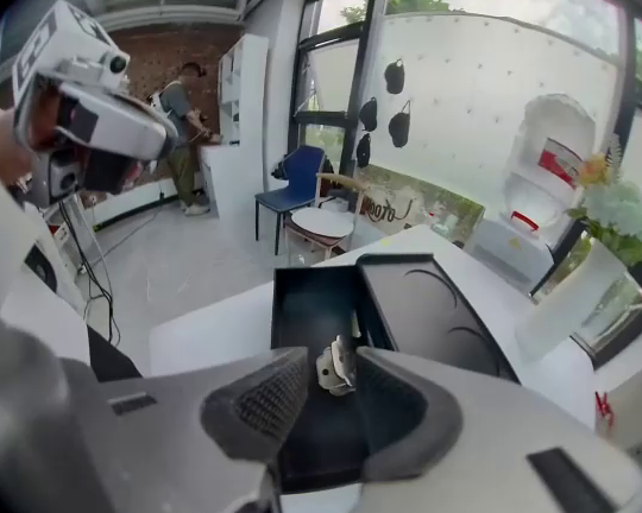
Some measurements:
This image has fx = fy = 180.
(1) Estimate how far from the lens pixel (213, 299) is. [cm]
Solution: 111.5 centimetres
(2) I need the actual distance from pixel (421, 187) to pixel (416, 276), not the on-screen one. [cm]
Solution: 122.4 centimetres
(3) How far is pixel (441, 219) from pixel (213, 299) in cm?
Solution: 173.6 centimetres
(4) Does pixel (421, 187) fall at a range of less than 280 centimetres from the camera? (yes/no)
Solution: Yes
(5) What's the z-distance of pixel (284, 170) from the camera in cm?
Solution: 153.7 centimetres
